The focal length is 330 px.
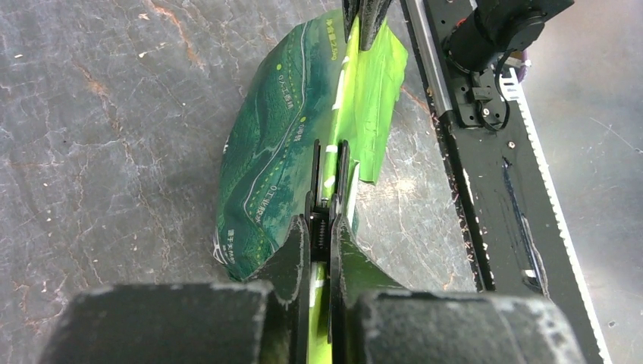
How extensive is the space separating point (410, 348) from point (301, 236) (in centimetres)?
8.8

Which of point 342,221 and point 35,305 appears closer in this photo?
point 342,221

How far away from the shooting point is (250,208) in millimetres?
216

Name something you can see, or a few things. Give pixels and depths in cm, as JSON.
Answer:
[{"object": "green foil bag", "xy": [281, 152], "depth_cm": 22.3}]

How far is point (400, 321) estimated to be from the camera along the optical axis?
32mm

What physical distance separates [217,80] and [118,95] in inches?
3.92

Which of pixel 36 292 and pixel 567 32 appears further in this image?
pixel 567 32

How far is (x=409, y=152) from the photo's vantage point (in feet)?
1.288

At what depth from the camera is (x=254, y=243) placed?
210 millimetres

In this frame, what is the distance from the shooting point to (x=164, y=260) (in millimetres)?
305

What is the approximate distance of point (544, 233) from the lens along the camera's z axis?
0.404 m

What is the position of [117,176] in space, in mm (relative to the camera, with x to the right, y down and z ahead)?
(-201, -6, 313)

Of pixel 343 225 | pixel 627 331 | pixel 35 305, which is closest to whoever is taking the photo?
pixel 343 225

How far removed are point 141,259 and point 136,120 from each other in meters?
0.139

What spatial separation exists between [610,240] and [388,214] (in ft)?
1.023

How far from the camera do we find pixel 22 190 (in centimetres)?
29.2

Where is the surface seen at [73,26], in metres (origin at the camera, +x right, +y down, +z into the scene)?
(-0.263, -0.162, 0.337)

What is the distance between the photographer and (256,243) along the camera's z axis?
8.22 inches
